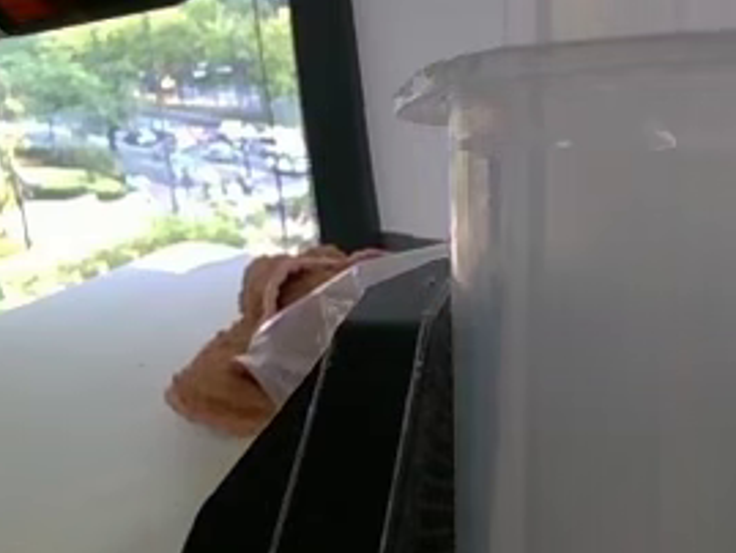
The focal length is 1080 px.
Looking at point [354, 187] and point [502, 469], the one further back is point [354, 187].
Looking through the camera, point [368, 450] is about 7.1 cm away.
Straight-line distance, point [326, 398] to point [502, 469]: 1.4 cm.
